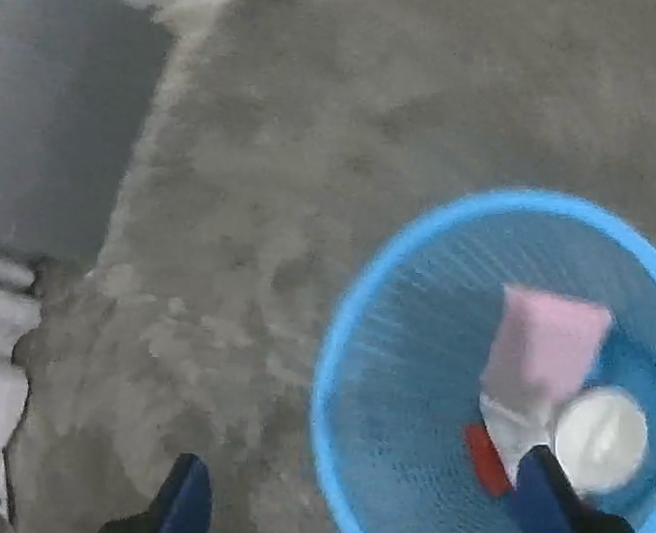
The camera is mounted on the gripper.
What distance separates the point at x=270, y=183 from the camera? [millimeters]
843

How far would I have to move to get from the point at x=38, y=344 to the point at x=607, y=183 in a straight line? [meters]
1.200

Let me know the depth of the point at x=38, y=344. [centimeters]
124.0

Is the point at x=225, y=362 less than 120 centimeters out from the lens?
Yes

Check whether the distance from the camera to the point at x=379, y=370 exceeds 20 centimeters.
Yes

